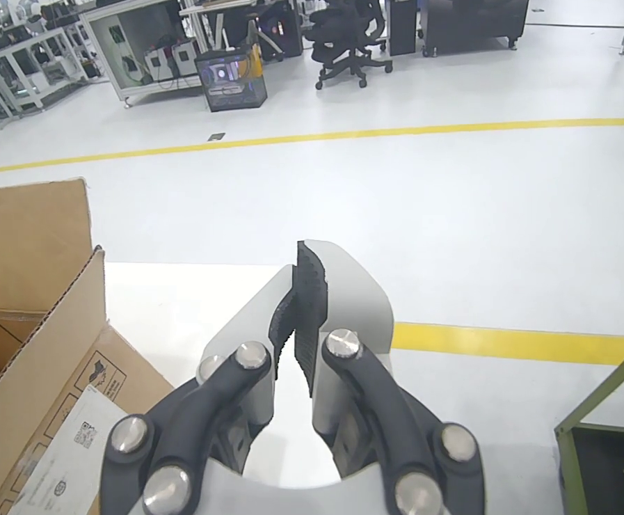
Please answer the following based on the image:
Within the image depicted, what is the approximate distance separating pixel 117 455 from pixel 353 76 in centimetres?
227.8

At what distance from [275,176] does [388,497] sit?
148.5cm

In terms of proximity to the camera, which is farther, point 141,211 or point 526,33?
point 526,33

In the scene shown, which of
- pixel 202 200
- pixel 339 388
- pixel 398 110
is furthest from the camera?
pixel 398 110

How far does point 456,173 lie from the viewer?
51.30 inches

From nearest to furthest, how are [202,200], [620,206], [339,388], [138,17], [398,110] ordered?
[339,388] → [620,206] → [202,200] → [398,110] → [138,17]

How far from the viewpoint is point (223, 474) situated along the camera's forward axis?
0.06 meters

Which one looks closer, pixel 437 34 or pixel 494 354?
pixel 494 354

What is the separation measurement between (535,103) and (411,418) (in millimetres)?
1893

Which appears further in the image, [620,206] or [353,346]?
[620,206]

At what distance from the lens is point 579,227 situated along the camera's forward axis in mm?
1055

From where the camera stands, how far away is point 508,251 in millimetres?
1037

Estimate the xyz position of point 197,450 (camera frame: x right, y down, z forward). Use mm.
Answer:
(-23, 38, 62)

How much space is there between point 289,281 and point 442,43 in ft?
8.12

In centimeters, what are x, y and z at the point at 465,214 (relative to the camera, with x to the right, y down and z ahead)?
(51.9, -14.5, 116.5)

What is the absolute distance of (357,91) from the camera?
1.88 m

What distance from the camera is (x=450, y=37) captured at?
202.4 cm

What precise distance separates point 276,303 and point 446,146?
4.928 ft

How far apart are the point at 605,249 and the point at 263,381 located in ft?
4.18

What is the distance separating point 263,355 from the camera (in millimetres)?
82

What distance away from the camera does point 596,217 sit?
1.07 meters

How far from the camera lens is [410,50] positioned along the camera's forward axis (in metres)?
2.16

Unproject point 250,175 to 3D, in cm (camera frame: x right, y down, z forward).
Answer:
(-29.5, -36.4, 150.8)
